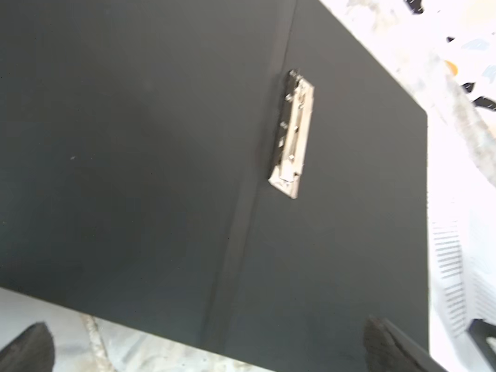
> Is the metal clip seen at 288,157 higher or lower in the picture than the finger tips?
The metal clip seen at 288,157 is higher in the picture.
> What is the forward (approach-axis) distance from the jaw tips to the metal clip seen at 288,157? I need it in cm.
Around 14.3 centimeters to go.
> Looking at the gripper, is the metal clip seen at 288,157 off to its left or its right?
It's right for the metal clip seen at 288,157.
